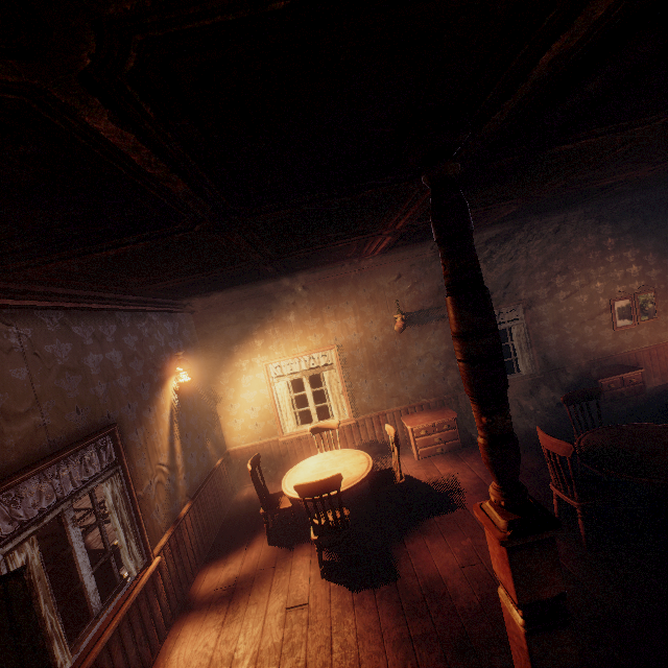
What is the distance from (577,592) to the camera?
10.3ft

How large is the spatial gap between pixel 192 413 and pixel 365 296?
3.90m

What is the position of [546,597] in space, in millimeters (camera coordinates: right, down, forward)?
(1209, 1500, 1901)

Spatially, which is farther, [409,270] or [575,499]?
[409,270]

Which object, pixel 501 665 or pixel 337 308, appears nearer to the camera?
pixel 501 665

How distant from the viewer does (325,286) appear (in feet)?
22.3

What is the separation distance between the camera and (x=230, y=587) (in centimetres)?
425

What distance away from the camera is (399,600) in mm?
3496

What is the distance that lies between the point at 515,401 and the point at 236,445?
19.3 ft

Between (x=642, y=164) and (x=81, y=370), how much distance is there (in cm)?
675

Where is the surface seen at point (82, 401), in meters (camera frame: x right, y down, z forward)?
(-2.55, 0.68, 3.39)

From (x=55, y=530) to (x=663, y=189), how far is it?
1237 centimetres

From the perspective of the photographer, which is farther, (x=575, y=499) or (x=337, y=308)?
(x=337, y=308)

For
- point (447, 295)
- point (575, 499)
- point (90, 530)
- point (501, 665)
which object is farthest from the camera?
point (575, 499)

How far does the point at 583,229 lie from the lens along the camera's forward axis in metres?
6.91

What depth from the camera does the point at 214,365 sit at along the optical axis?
6809mm

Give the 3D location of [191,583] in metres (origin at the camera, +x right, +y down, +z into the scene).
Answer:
(-1.89, 3.32, 4.44)

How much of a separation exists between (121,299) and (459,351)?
4.24 m

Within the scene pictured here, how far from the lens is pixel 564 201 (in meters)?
5.30

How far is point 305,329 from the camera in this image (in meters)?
6.83

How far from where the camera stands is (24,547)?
2451 millimetres

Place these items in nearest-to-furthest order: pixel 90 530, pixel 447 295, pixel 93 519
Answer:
pixel 447 295 < pixel 90 530 < pixel 93 519

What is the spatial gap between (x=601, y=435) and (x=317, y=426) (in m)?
4.12
